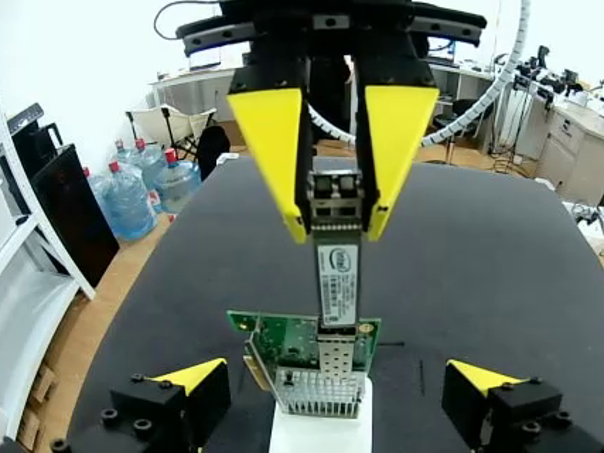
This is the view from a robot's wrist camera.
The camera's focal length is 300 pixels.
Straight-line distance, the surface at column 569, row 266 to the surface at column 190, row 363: 0.505 metres.
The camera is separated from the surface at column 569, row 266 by 0.298 metres.
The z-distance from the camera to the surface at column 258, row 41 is 0.123 metres.
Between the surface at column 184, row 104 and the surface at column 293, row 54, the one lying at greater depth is the surface at column 184, row 104.
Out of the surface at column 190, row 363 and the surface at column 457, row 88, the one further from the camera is the surface at column 457, row 88.
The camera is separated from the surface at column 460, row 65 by 1.885 metres.
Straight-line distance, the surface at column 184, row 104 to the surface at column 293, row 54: 3.215 metres.
